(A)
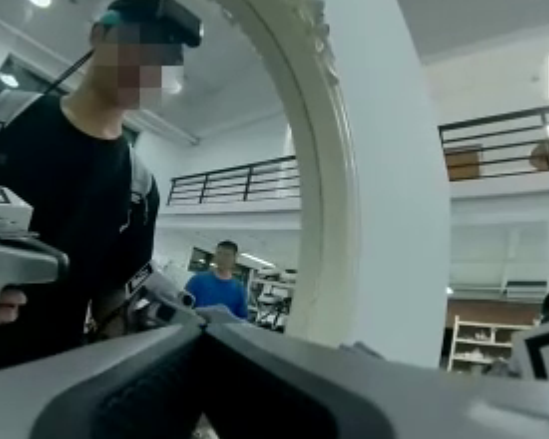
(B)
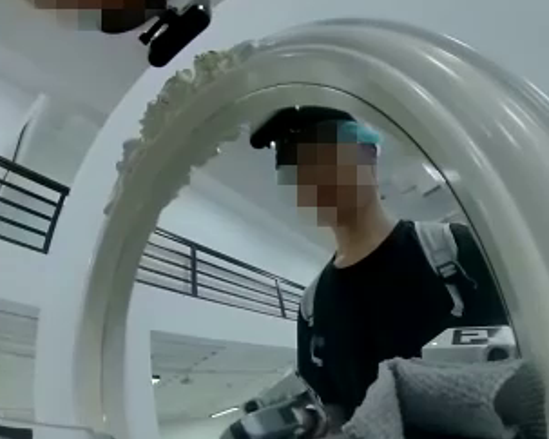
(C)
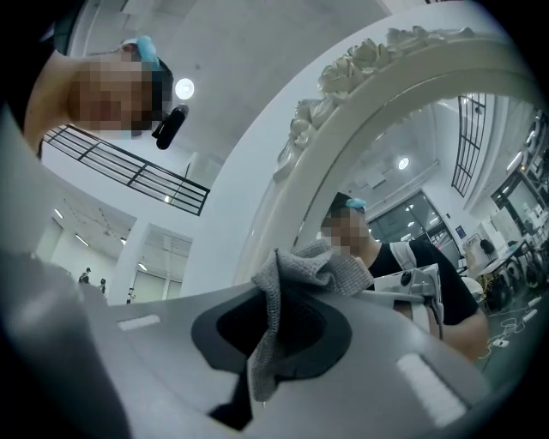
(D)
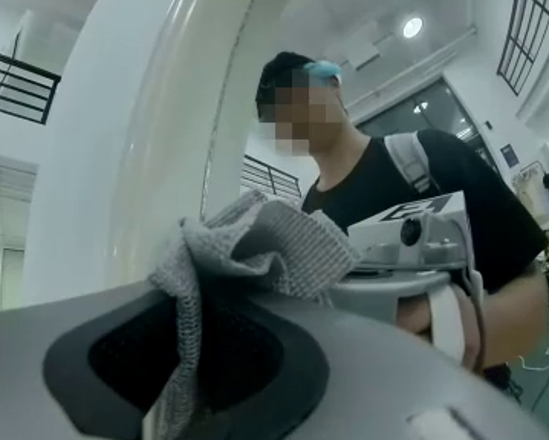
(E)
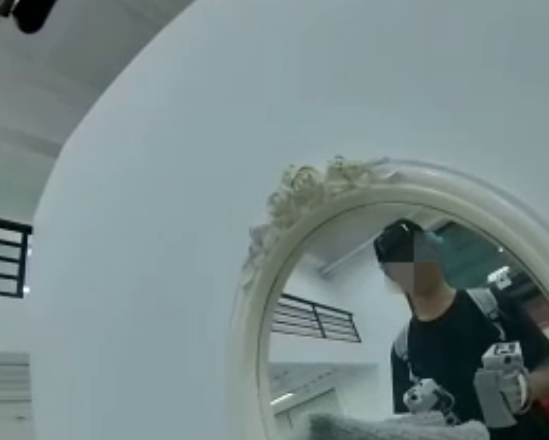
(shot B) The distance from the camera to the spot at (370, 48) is 168 mm.
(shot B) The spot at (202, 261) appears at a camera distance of 3820 mm.
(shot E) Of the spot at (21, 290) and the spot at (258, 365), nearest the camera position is the spot at (258, 365).
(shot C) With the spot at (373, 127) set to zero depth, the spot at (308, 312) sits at -38 mm.
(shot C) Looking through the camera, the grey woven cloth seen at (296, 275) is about 94 mm away.
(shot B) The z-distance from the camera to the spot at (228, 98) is 336 mm.
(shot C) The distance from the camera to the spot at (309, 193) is 124 mm.
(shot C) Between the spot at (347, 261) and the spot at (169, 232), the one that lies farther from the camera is the spot at (169, 232).
